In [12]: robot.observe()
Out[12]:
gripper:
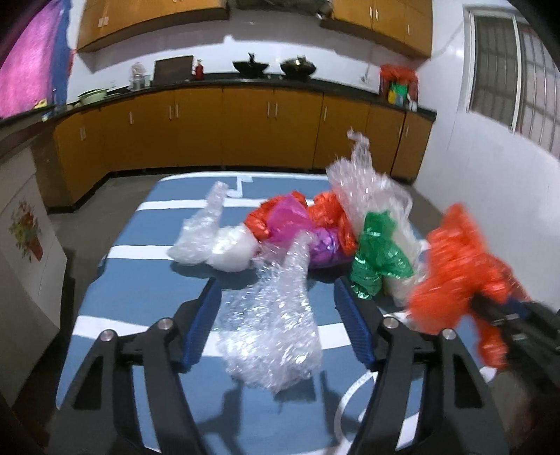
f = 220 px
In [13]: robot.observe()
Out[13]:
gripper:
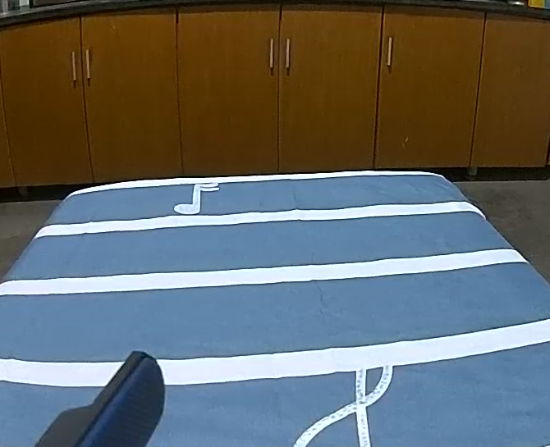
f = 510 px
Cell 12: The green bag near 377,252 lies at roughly 8.4 inches from the camera.
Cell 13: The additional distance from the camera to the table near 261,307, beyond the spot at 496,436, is 6.1 inches.
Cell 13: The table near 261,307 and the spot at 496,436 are 8.8 inches apart.
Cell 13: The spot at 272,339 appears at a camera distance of 15.4 inches.
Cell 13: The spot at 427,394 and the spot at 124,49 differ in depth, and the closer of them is the spot at 427,394.
